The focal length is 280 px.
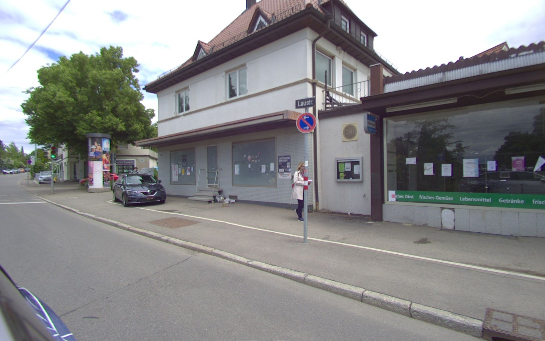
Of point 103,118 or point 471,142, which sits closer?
point 471,142

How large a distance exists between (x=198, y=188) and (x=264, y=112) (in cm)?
548

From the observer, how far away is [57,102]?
19.0 m

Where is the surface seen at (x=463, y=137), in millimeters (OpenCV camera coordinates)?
(9224, -1460, 13417)

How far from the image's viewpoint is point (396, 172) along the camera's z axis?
9016mm

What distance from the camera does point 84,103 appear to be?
21435mm

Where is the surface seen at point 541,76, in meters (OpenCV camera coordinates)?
(4.90, -1.62, 5.09)

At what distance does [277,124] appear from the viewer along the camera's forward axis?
9872 mm

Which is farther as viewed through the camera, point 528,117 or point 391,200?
point 528,117

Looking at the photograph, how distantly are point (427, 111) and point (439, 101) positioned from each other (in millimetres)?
922

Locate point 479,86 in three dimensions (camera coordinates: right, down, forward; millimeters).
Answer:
(4266, -1623, 5712)

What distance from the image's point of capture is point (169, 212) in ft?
34.8

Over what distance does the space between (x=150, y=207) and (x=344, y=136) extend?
867 cm

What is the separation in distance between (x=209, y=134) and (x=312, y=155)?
4652mm

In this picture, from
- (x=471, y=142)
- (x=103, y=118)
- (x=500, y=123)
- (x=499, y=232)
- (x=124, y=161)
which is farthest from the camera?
(x=124, y=161)

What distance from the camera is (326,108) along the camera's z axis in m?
10.6

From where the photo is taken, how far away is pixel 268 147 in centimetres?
1113

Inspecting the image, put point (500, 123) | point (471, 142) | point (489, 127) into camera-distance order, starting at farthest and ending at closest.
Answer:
point (471, 142) → point (489, 127) → point (500, 123)

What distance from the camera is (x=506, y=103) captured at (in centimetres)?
648

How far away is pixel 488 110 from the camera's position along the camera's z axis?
703cm

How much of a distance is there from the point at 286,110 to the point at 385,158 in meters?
4.03

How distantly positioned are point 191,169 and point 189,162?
45 cm

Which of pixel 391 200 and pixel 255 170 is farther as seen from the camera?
pixel 255 170
